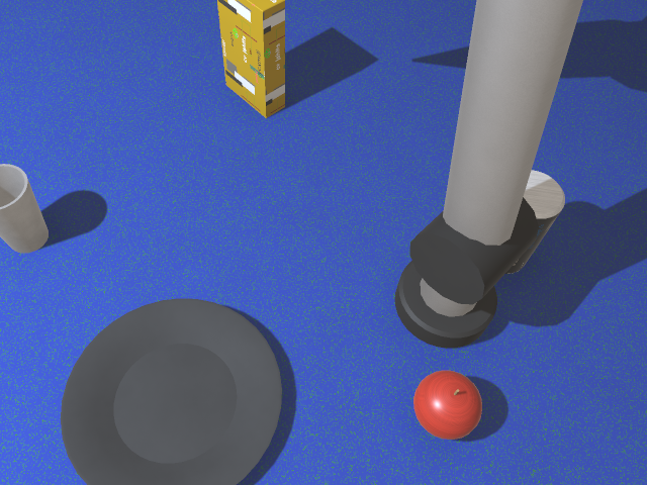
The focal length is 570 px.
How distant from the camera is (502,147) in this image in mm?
426

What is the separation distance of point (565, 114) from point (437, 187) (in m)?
0.255

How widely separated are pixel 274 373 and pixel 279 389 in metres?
0.018

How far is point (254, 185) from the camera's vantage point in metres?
0.753

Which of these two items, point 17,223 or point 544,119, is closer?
point 544,119

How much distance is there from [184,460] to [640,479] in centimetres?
44.9

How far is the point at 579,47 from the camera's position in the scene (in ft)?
3.118

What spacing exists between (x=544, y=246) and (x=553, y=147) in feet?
0.580

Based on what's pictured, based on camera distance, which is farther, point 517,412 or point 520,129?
point 517,412

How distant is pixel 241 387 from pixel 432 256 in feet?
0.786

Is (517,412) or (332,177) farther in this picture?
(332,177)

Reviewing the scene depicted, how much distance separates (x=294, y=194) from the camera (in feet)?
2.455

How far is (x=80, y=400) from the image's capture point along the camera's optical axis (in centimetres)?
56.8

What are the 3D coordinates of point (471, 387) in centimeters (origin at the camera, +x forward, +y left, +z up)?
(55.9, -14.3, -14.0)

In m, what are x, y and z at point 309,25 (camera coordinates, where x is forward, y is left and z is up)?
(0.945, 0.023, 0.358)

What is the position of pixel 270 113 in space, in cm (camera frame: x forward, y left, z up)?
(82.1, 7.6, 18.5)

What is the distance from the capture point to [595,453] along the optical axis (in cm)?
58.7

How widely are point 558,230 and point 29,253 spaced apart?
65.5 cm

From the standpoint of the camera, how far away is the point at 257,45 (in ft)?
2.391

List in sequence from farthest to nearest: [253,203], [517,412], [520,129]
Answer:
[253,203] > [517,412] > [520,129]

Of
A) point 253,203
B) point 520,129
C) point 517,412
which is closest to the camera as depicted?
point 520,129

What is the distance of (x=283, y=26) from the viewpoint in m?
0.721

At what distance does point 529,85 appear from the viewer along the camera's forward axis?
0.384 metres
